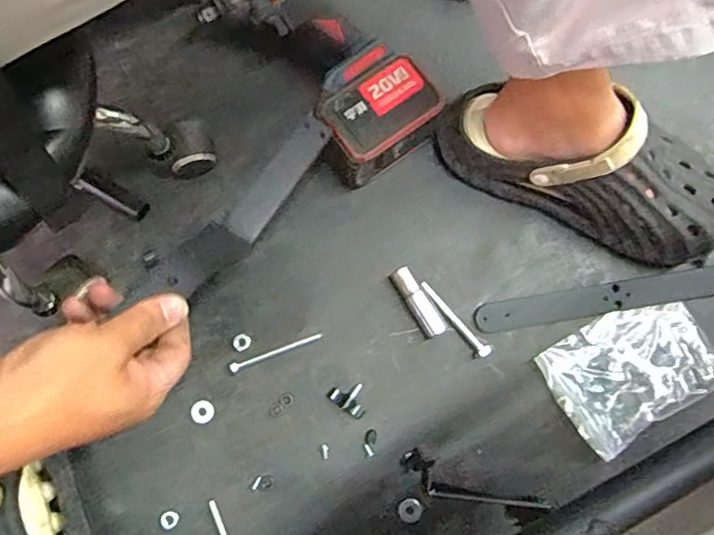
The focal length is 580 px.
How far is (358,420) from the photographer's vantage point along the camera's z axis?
22.93 inches

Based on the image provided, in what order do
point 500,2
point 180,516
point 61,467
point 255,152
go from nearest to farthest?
point 500,2, point 61,467, point 180,516, point 255,152

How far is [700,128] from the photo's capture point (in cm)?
64.5

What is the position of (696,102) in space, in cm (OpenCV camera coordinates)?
(37.5, -18.3, 64.4)

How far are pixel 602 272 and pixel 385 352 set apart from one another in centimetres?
24.5

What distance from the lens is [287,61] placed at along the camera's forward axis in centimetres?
63.5

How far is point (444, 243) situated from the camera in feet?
2.040

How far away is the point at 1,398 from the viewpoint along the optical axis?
0.287 meters

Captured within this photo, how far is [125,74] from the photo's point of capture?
0.645m

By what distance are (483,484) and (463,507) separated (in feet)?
0.098

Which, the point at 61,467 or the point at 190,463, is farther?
the point at 190,463

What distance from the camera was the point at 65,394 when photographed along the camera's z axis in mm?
301

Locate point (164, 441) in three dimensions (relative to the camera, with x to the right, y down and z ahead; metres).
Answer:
(-0.190, 0.173, 0.576)

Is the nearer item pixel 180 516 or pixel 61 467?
pixel 61 467

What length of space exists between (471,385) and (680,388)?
210 millimetres

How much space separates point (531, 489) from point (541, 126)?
1.149ft

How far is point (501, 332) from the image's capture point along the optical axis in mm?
606

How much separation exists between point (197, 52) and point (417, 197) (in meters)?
0.294

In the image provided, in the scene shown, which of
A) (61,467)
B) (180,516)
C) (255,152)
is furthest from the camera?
(255,152)

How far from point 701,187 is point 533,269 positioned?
0.175 metres

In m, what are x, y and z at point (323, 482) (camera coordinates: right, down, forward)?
(-0.033, 0.213, 0.577)

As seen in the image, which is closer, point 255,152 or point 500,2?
point 500,2

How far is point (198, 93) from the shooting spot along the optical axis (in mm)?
657
